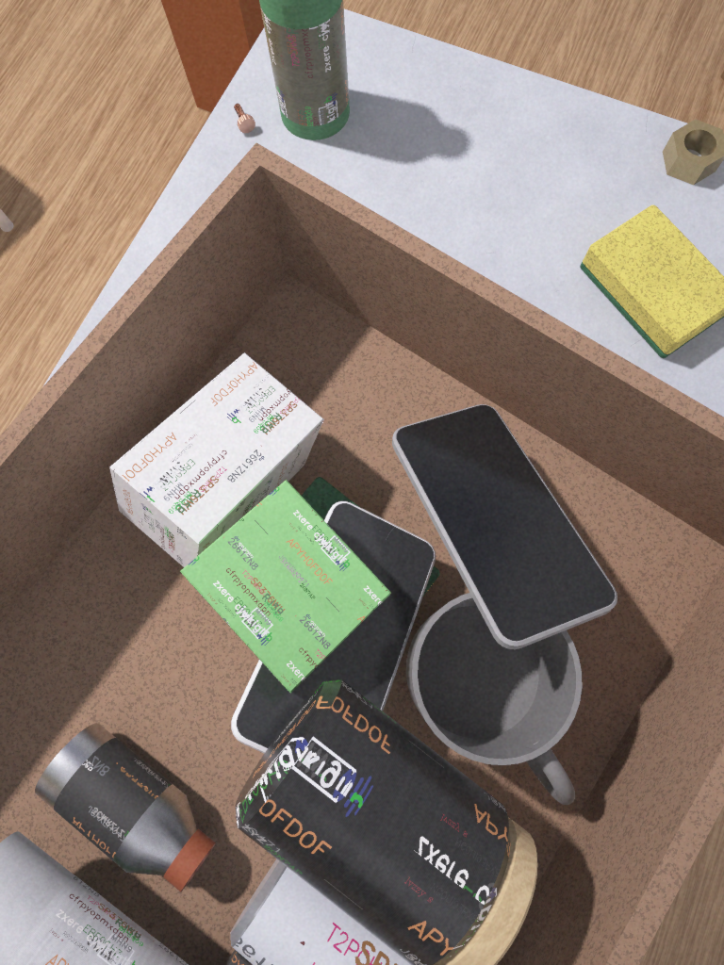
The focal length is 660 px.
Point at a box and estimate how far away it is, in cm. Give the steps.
Location: (286, 584)
Opposite edges: (232, 525), (341, 643)
Apparent span = sqrt((341 - 232)**2 + (643 - 525)**2) = 161 px
Real span ~ 8.3 cm
Depth = focal length * real span / apparent span = 660 * 8.3 / 161 = 34.0 cm
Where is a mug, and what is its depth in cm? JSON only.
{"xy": [495, 693], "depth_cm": 42.2}
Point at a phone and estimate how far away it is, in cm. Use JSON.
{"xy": [502, 527], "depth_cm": 36.8}
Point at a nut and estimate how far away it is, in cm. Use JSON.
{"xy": [698, 142], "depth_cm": 52.2}
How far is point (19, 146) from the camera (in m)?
1.56
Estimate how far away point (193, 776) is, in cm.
41.9
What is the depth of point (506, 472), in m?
0.39
